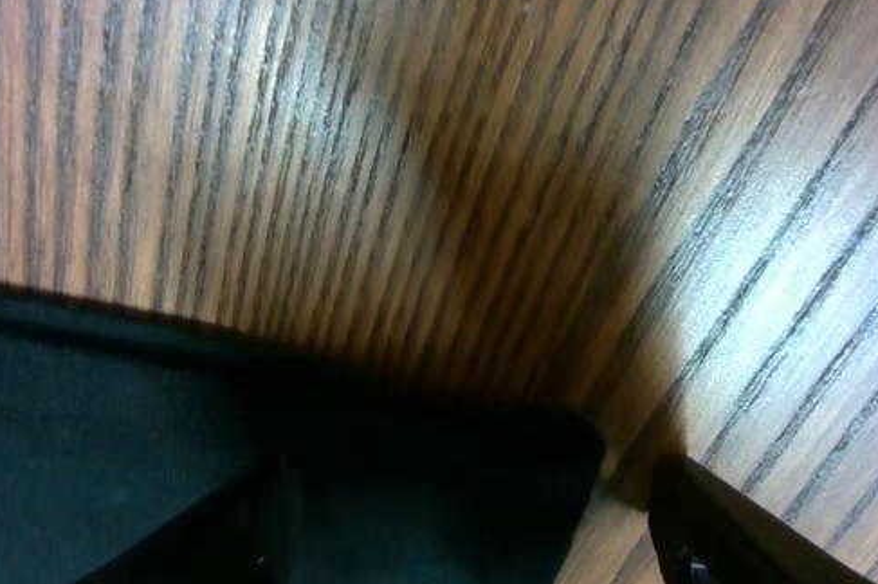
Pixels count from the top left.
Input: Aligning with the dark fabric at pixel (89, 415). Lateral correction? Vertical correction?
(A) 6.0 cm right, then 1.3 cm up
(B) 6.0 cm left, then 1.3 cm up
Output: (B)
